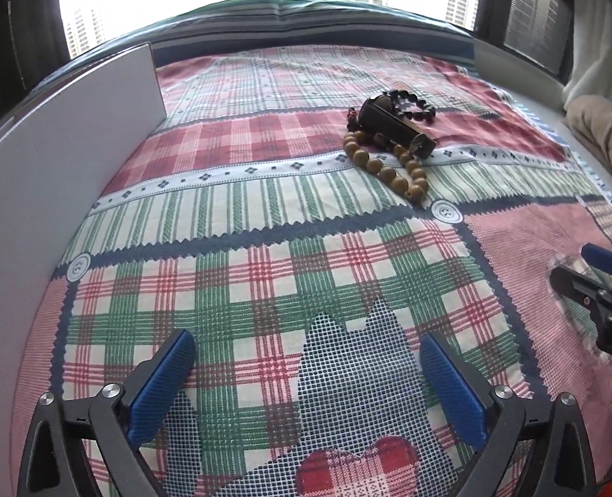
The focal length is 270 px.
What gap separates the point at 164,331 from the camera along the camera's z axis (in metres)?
0.108

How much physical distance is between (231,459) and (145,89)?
0.303 meters

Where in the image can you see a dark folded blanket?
[308,18]

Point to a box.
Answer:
(47,152)

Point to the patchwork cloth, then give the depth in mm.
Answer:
[264, 248], 138 mm

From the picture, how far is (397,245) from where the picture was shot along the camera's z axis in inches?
5.43

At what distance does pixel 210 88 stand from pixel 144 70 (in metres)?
0.135

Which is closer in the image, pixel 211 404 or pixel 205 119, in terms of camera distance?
pixel 211 404

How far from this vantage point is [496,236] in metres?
0.143

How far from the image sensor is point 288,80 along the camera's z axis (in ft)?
1.026

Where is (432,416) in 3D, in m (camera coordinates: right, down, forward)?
(0.052, 0.068, 0.085)

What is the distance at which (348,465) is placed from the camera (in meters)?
0.075

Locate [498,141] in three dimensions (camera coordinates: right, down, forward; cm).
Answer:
(22.6, -12.9, 23.8)

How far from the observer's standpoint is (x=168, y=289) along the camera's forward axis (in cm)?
12.1

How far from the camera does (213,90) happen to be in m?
0.304

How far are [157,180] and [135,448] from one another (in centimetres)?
18.0

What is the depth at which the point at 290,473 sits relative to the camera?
0.241ft

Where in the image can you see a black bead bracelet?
(415,102)

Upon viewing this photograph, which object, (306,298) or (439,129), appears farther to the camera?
(439,129)

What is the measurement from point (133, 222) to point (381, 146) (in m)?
0.192

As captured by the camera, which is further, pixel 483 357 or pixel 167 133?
pixel 167 133
